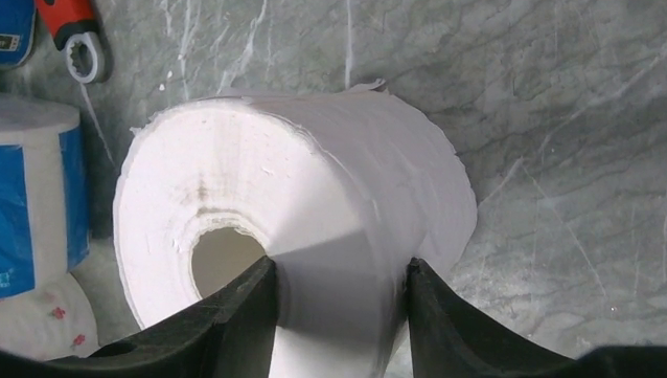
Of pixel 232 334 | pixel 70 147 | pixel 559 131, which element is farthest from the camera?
pixel 70 147

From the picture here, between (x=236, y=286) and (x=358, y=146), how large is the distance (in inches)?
2.19

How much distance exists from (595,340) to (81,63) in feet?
1.104

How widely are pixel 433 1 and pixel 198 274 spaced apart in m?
0.146

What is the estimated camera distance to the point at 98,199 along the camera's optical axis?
336mm

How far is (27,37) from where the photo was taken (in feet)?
1.046

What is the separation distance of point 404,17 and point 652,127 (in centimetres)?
11.0

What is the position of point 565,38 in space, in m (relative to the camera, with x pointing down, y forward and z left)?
(-0.059, 0.173, -0.090)

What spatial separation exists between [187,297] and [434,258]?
0.089m

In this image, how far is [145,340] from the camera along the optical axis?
0.263ft

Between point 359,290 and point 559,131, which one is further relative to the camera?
point 559,131

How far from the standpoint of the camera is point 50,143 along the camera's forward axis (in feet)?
0.895

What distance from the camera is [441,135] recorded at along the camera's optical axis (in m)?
0.201

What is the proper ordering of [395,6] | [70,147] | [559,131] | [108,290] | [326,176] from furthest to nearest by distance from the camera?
1. [108,290]
2. [70,147]
3. [395,6]
4. [559,131]
5. [326,176]

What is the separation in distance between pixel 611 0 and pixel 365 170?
0.118m

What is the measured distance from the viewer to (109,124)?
0.311 m

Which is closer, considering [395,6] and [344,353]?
[344,353]

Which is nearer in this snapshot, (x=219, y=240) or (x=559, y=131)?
(x=219, y=240)

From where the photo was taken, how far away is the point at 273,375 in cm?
14.5

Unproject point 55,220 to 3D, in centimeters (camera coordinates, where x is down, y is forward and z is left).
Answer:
(2.0, 28.8, 17.1)

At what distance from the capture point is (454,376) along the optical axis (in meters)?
0.069

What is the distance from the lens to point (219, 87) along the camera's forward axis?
0.260 m

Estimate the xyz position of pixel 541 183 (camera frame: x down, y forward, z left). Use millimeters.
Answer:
(-2, 189, -89)
